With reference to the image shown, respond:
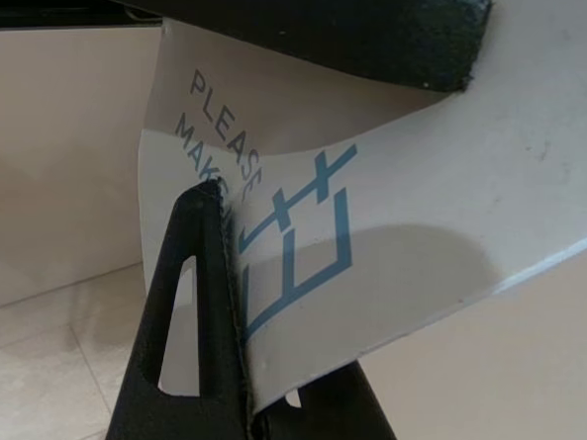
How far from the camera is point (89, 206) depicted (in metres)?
0.942

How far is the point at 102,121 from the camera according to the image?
0.837m

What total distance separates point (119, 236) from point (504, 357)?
681mm

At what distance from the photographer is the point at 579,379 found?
0.500m

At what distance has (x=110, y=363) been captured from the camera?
97.1cm

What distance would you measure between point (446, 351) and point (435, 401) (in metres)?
0.067

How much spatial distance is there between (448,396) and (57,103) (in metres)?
0.556

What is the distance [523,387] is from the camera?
538 millimetres

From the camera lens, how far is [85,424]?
2.958 feet

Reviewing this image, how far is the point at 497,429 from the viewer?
1.900ft

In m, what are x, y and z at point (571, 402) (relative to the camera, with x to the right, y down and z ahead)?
(0.201, 0.136, 0.514)

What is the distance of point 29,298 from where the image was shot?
3.327ft

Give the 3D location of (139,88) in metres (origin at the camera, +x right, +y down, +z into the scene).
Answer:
(-0.204, -0.174, 0.828)

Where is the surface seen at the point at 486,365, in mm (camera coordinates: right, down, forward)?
(153, 119, 555)

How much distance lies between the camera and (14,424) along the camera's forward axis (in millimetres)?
879

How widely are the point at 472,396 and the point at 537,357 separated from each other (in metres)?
0.086
